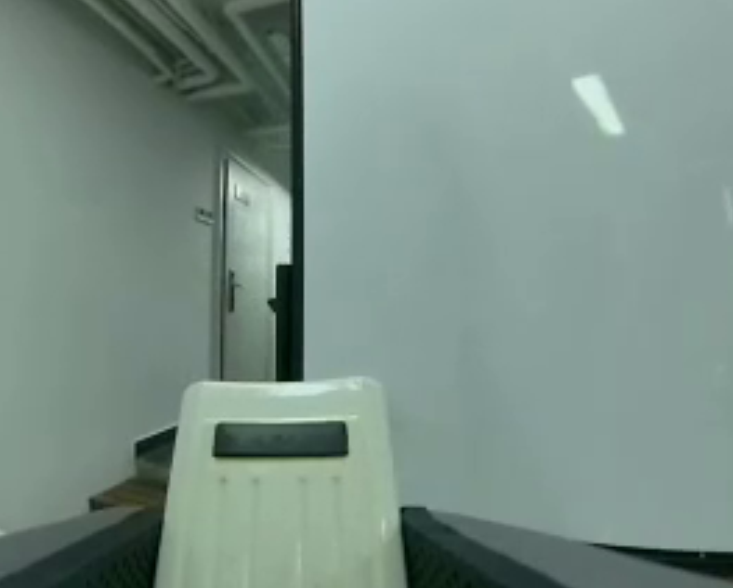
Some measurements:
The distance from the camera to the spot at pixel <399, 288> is 51 cm.
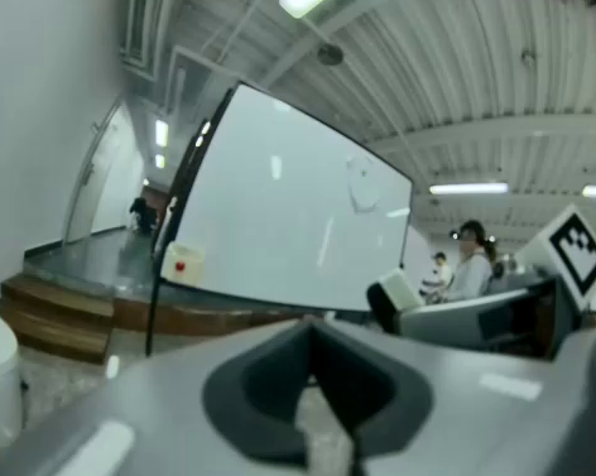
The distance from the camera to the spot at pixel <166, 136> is 322 cm.
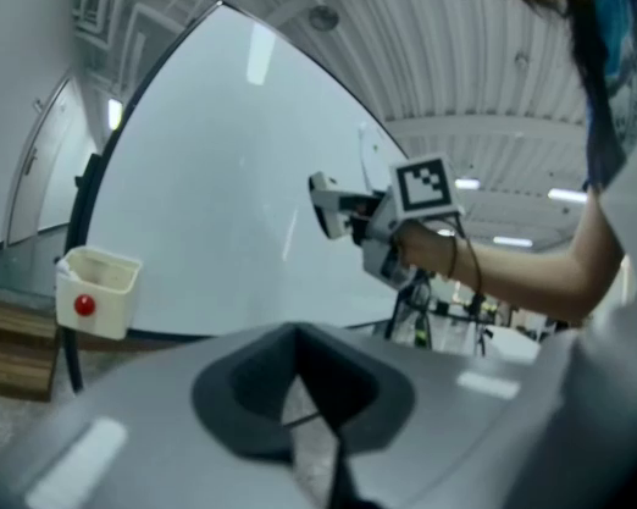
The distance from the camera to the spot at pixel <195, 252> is 33 cm.
